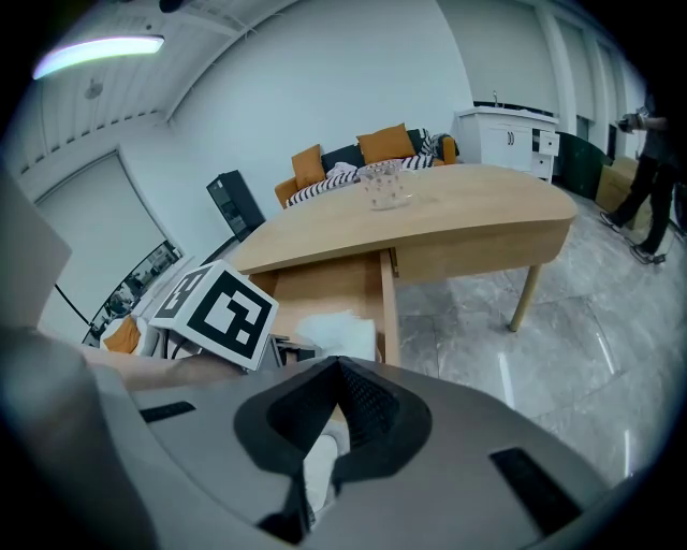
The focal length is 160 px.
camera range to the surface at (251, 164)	189 cm
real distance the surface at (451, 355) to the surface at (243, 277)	63 cm
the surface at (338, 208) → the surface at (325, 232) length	14 cm
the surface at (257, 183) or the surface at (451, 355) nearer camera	the surface at (451, 355)
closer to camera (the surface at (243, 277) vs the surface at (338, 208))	the surface at (243, 277)
